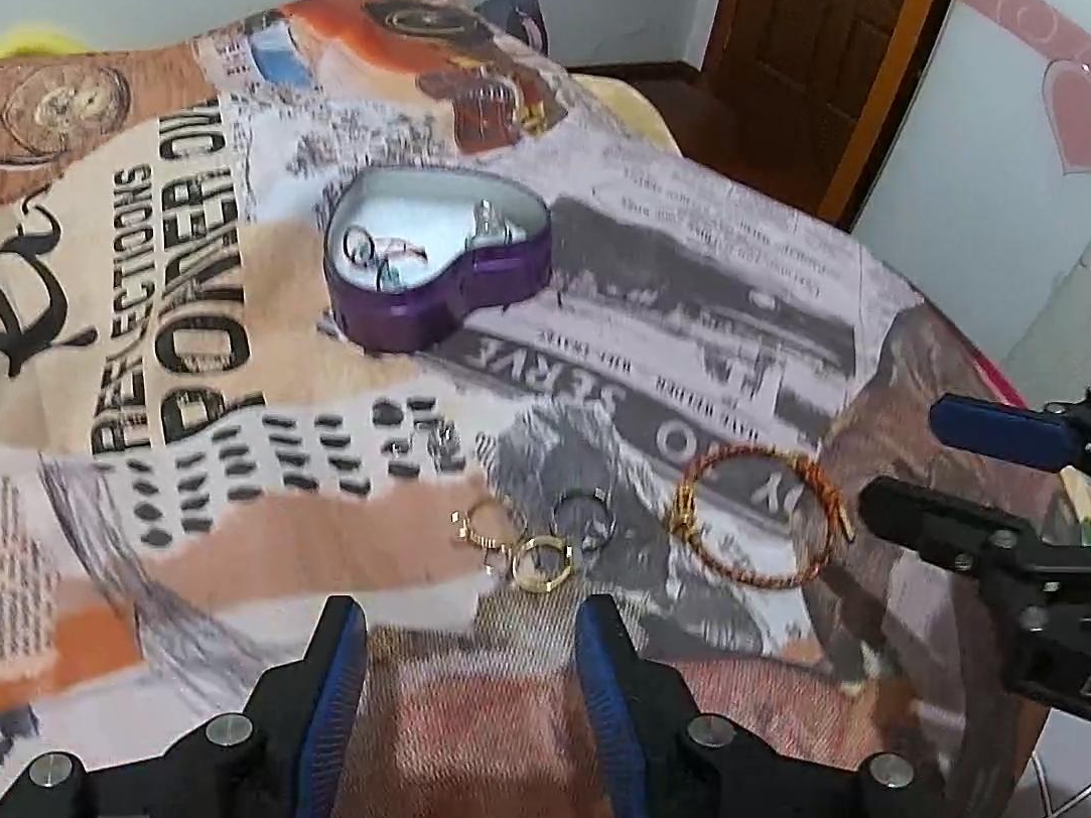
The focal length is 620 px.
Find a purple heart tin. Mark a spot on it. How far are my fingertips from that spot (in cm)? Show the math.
Where the fingertips would meet: pixel (472, 619), depth ≈ 13.1 cm
Purple heart tin: pixel (423, 247), depth ≈ 25.2 cm
Ahead = object depth − fingertip depth = 25.2 − 13.1 = 12.1 cm
Right of the fingertips ≈ -2.1 cm
Down from the fingertips ≈ -12.4 cm
Distance = √(ahead² + right² + down²) = √(12.1² + (-2.1)² + (-12.4)²) = 17.5 cm
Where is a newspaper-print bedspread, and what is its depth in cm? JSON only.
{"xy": [110, 447], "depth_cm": 20.0}
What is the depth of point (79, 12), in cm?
83.0
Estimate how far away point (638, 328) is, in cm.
25.1
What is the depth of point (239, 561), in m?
0.166
